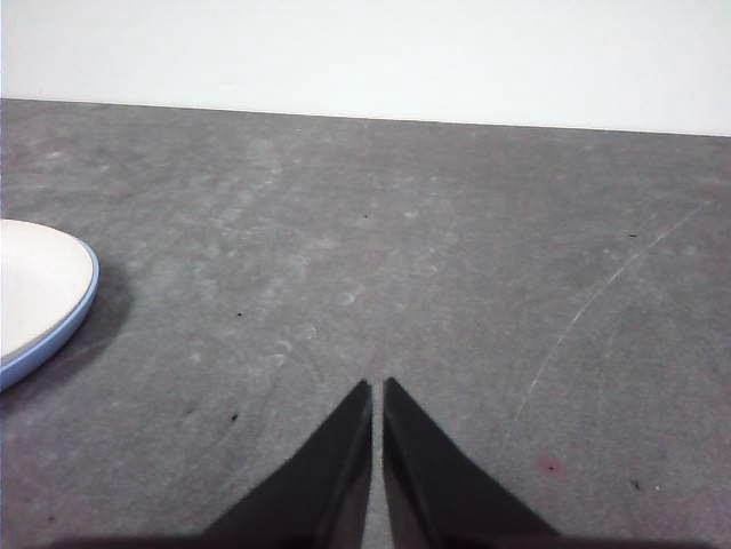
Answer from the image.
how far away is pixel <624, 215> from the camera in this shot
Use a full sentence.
Pixel <624, 215> has a depth from the camera of 471 millimeters.

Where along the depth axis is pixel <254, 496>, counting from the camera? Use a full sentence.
From where the picture was taken, pixel <254, 496> is about 75 millimeters away.

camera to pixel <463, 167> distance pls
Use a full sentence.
Looking through the camera, pixel <463, 167> is about 569 millimeters away.

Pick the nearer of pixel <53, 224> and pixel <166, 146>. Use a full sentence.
Of the two, pixel <53, 224> and pixel <166, 146>, the one nearest the camera is pixel <53, 224>.

